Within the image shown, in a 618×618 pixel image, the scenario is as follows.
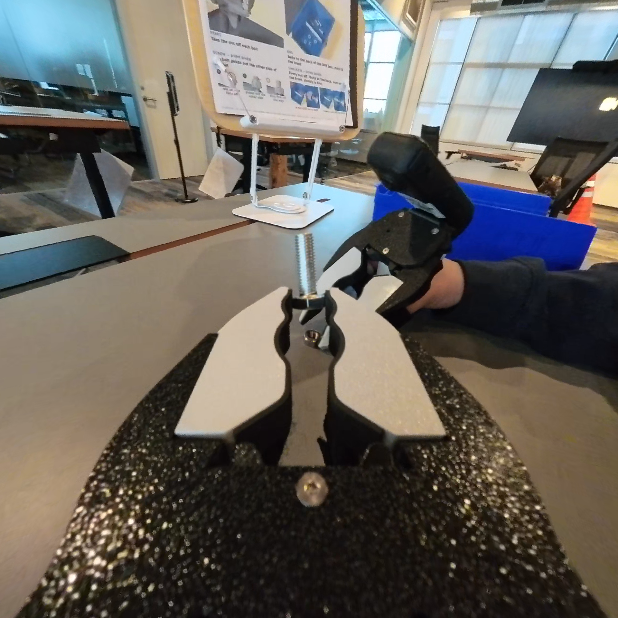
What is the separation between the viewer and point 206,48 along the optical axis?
1.296 feet

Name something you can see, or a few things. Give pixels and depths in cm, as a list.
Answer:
- silver bolt [304, 264]: 12.9 cm
- nut [312, 334]: 25.8 cm
- blue bin [501, 220]: 35.1 cm
- instruction board [284, 210]: 57.3 cm

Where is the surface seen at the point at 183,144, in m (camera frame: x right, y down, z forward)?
(-1.771, -2.320, 3.653)

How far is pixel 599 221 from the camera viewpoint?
155.47 inches

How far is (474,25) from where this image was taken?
482.9 centimetres

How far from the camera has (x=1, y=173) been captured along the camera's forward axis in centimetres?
278.2

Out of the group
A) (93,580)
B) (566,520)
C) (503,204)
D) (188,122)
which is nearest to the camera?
(93,580)

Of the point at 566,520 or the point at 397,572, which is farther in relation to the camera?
the point at 566,520

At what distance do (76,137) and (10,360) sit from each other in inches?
61.12

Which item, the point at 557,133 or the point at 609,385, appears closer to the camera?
the point at 609,385

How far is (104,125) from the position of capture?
1206 millimetres

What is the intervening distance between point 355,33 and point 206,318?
627mm

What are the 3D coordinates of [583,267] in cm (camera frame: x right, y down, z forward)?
(61.3, -9.3, 57.8)

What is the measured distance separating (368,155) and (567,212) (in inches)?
183.37

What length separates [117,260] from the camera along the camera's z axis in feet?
1.152

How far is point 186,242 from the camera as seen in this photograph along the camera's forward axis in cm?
41.5

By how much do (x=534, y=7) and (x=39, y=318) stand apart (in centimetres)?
734.7

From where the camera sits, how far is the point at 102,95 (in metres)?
2.812
